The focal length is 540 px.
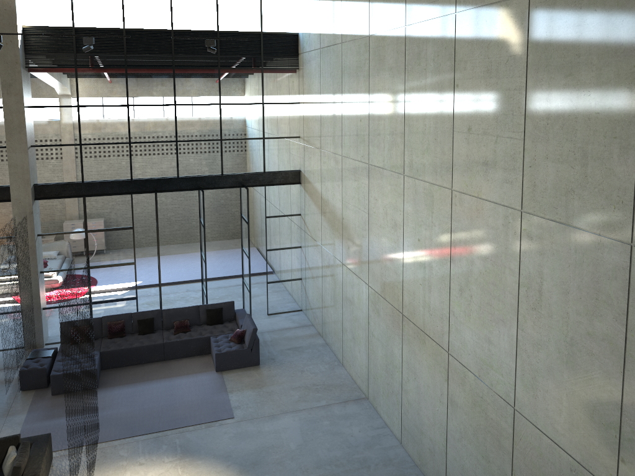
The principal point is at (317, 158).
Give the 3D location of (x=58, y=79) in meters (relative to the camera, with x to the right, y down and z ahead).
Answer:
(-5.86, -1.80, 12.32)

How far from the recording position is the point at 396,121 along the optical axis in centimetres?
871

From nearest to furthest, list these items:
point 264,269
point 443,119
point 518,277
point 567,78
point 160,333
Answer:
point 567,78 < point 518,277 < point 443,119 < point 160,333 < point 264,269

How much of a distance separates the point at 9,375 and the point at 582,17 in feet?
41.0

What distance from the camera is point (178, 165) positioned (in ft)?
43.8

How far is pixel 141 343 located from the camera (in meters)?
12.0

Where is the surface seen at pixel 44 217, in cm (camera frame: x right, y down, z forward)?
(-629, 135, 1255)

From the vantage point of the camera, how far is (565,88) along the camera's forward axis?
521 cm

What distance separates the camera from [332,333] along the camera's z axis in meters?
12.3

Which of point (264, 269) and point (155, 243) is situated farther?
point (155, 243)

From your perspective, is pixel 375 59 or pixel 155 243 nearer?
pixel 375 59

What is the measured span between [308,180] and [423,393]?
6.41 meters

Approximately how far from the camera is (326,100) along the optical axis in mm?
11993

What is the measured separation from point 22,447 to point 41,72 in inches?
303

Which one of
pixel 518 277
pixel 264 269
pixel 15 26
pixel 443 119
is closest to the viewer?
pixel 518 277

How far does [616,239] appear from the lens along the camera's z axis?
4727 millimetres

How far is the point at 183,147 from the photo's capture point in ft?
43.7

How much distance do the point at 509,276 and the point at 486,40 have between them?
2.72m

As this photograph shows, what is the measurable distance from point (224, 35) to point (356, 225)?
19.5 feet

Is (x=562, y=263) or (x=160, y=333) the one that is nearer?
(x=562, y=263)

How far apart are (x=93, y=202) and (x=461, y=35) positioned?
963cm

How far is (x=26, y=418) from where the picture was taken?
9.92 m

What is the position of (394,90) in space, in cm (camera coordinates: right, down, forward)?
(124, -110, 873)
